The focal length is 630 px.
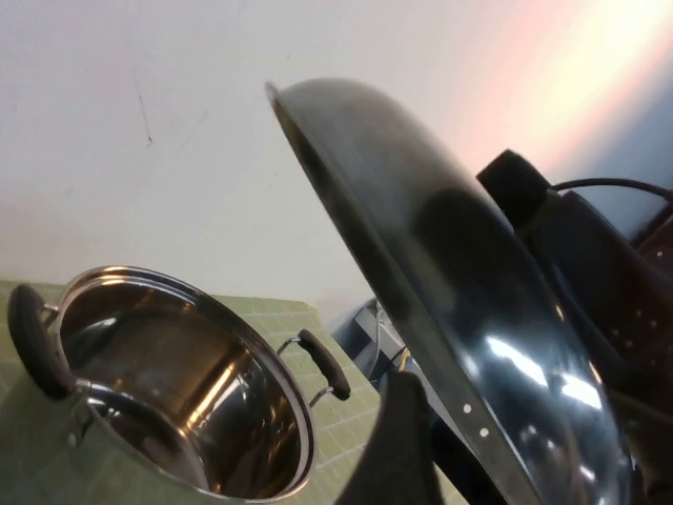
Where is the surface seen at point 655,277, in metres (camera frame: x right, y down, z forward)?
(0.121, 0.006, 0.239)

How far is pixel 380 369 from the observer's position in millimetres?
1216

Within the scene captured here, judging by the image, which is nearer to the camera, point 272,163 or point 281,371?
point 281,371

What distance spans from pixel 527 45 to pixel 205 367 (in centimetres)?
66.2

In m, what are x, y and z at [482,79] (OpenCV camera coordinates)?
(0.215, -0.261, 0.916)

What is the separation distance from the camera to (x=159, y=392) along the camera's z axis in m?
0.57

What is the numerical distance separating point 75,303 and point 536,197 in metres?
0.34

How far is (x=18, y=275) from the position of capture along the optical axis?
0.64m

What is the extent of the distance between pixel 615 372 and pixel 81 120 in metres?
0.48

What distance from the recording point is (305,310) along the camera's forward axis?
3.631ft

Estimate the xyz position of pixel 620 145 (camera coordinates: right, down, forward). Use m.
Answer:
(0.681, -0.272, 1.511)

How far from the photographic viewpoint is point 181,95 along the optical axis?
60.6 cm

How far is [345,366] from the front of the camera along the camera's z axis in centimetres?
103.5

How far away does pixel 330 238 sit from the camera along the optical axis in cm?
100.5

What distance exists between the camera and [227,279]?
903 mm

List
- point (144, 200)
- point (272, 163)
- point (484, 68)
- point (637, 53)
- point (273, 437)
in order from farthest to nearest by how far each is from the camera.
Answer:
point (637, 53) > point (484, 68) > point (272, 163) > point (144, 200) > point (273, 437)

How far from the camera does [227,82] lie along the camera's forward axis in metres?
0.63

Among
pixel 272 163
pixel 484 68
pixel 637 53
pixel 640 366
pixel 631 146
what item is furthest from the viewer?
pixel 631 146

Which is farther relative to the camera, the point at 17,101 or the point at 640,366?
the point at 17,101

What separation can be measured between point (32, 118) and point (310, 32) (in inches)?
11.06

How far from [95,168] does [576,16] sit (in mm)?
732

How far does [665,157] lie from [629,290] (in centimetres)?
173.3
